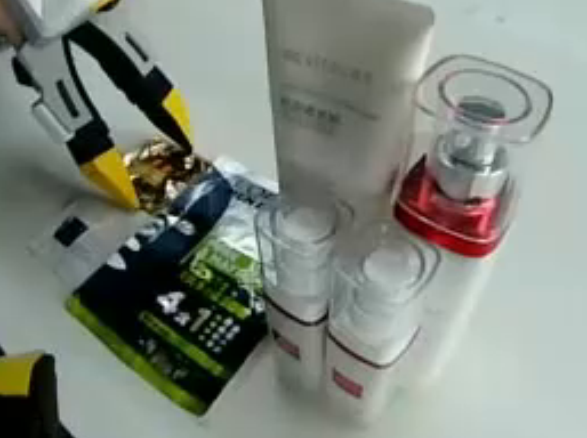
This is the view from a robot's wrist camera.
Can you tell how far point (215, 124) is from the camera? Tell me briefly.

Somewhere near 385 millimeters.

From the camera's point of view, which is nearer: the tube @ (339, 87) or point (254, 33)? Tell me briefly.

The tube @ (339, 87) is closest.

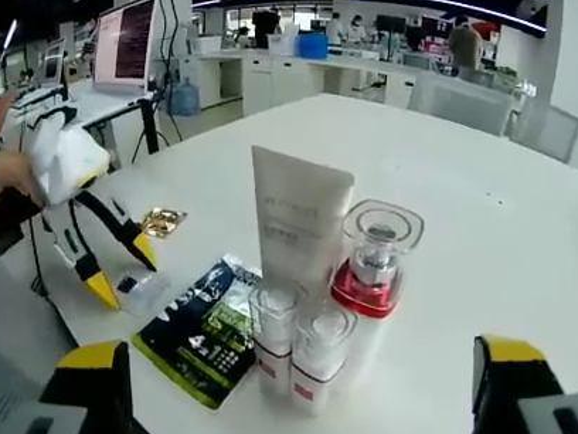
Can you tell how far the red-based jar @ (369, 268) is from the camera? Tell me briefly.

Somewhere near 146 millimeters.

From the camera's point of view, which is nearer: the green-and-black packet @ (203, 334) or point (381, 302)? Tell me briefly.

Point (381, 302) is closest.

